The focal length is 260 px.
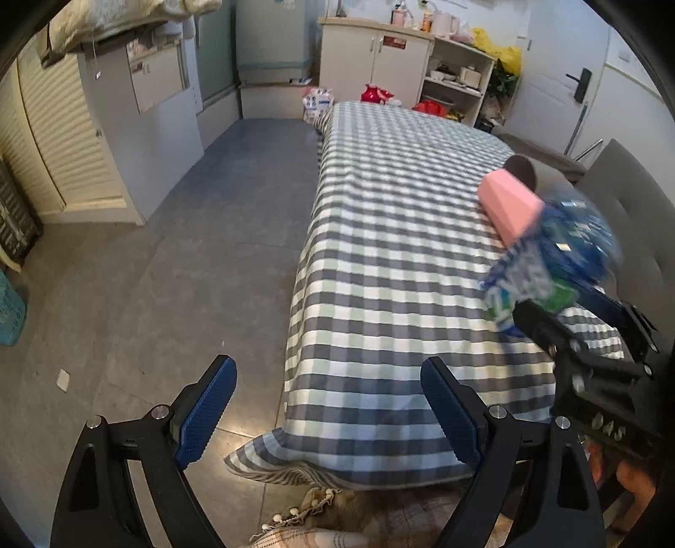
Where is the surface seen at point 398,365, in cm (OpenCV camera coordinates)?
(4.3, 4.7, 15.0)

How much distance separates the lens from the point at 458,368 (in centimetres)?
14.9

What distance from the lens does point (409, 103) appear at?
1389 millimetres

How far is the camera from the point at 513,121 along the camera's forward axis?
51.73 inches

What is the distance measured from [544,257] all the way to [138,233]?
1213 mm

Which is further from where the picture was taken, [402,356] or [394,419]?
[402,356]

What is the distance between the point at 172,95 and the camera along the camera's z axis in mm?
778

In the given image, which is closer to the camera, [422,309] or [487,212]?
[422,309]

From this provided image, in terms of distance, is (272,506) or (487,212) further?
(272,506)

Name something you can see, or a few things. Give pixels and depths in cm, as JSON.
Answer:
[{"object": "pink cup", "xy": [508, 206], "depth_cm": 19.4}, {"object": "checked tablecloth", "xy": [400, 169], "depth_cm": 27.3}, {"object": "grey floor", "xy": [190, 253], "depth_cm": 82.1}]

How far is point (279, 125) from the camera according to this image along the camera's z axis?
1.452 meters

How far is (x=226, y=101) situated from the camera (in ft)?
4.248

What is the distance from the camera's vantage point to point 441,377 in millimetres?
90

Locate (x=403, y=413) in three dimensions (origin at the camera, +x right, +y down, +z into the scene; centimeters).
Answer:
(4.4, 7.2, 13.4)

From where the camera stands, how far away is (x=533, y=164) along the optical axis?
0.694ft

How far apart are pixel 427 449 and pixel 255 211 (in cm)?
97.9

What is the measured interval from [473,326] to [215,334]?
0.661 meters

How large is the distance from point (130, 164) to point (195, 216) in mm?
375
